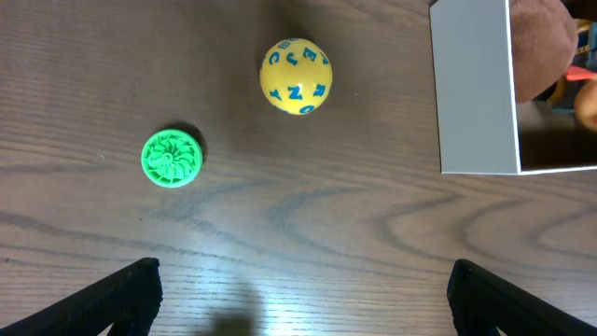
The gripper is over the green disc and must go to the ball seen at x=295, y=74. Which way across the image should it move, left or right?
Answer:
right
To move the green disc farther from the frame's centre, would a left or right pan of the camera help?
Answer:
right
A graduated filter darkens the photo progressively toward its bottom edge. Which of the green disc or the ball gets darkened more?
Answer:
the green disc
